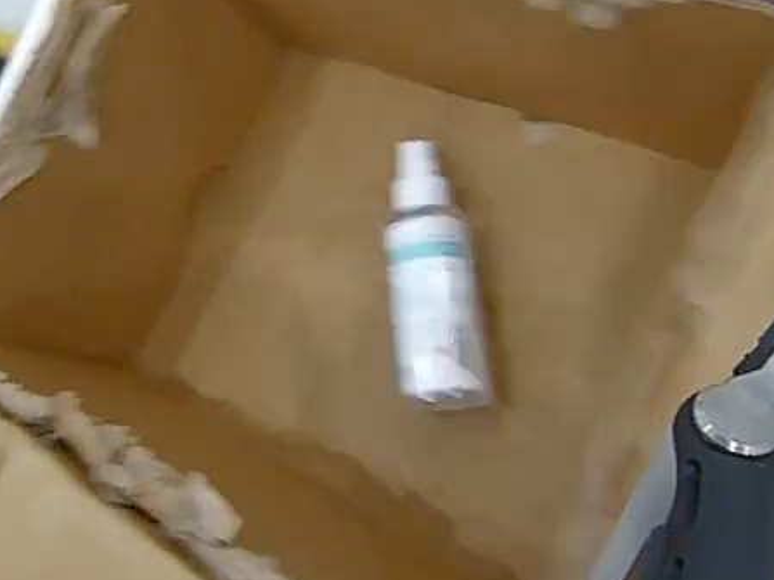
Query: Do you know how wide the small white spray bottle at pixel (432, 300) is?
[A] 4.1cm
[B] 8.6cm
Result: [A]
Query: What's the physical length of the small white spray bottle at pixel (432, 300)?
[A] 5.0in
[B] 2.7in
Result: [A]
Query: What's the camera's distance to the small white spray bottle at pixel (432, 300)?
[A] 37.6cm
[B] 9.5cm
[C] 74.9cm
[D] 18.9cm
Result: [A]
